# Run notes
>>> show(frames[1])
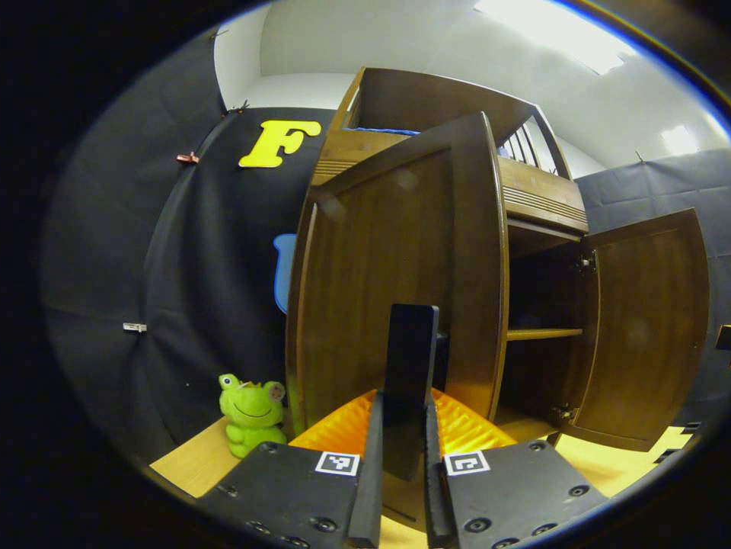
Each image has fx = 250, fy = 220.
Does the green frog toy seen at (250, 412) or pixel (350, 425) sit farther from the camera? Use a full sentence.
For the green frog toy seen at (250, 412) versus pixel (350, 425), the deeper object is the green frog toy seen at (250, 412).
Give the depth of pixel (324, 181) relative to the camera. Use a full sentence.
Relative to the camera, pixel (324, 181) sits at a depth of 35.4 centimetres.
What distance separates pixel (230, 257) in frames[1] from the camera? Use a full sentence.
In camera coordinates, pixel (230, 257) in frames[1] has a depth of 72.6 centimetres.
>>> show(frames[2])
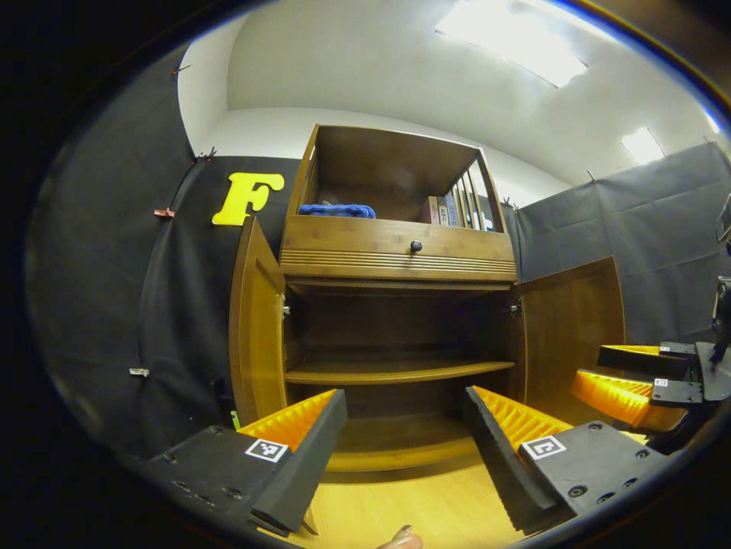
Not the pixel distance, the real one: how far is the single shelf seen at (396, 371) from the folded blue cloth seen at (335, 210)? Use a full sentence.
The segment joining the single shelf seen at (396, 371) and the folded blue cloth seen at (335, 210) has a length of 45.7 centimetres.
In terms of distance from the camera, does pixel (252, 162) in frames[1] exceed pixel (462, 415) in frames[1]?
yes
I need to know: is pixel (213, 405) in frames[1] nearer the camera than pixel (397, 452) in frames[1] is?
no
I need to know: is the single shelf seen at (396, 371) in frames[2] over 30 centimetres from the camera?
yes
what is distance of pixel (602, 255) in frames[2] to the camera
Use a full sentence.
Pixel (602, 255) in frames[2] is at a depth of 76.6 centimetres.
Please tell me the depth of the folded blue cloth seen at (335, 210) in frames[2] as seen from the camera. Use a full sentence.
Seen from the camera, the folded blue cloth seen at (335, 210) in frames[2] lies at a depth of 58.3 centimetres.
